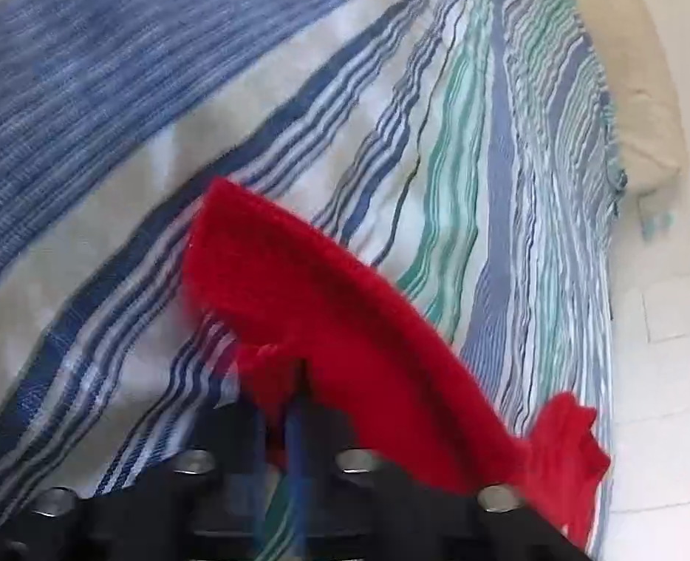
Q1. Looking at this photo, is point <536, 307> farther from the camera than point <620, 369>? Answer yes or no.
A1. No.

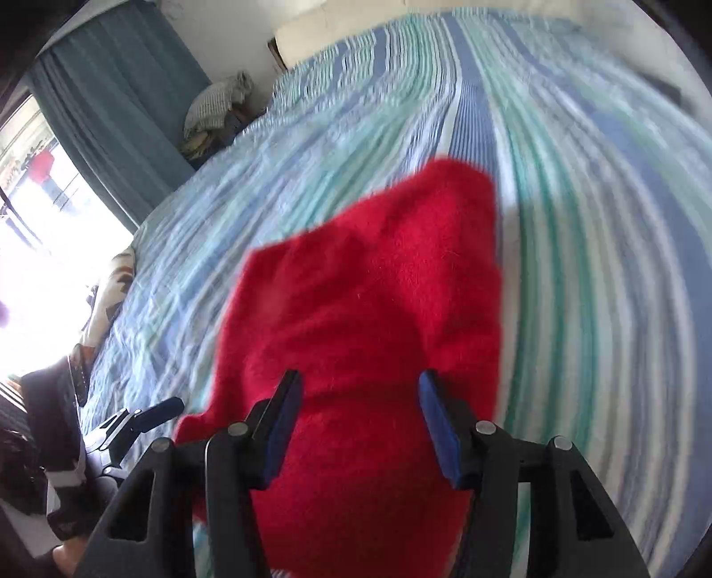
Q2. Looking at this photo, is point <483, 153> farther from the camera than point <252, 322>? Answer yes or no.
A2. Yes.

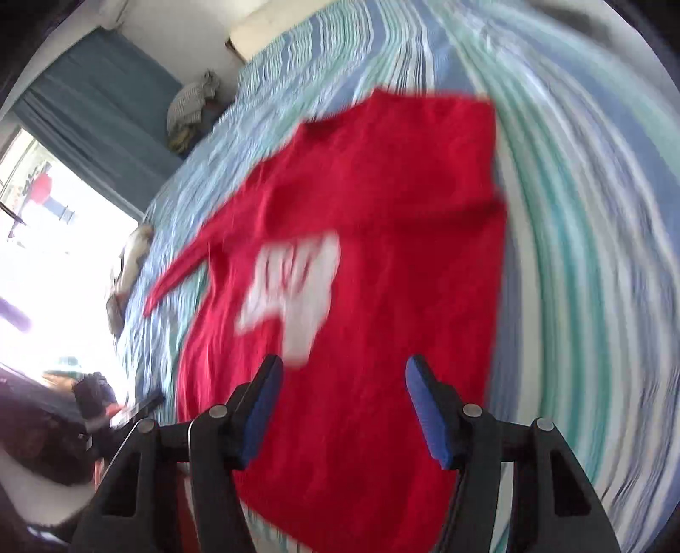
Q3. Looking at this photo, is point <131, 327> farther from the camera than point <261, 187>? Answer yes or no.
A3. Yes.

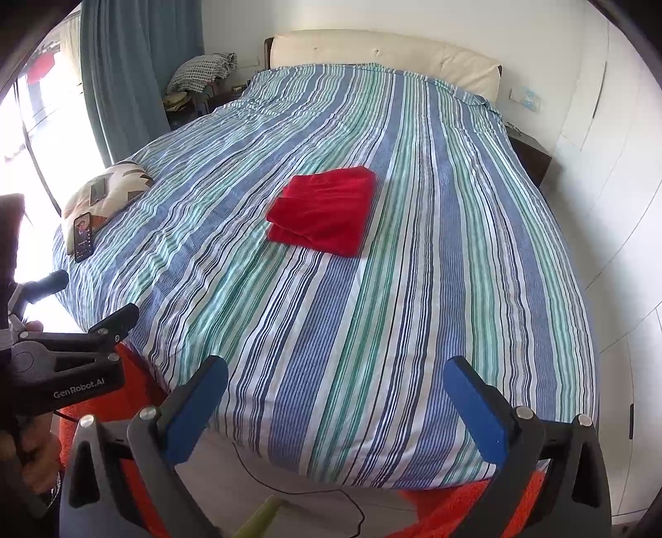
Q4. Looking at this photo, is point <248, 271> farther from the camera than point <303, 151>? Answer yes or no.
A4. No.

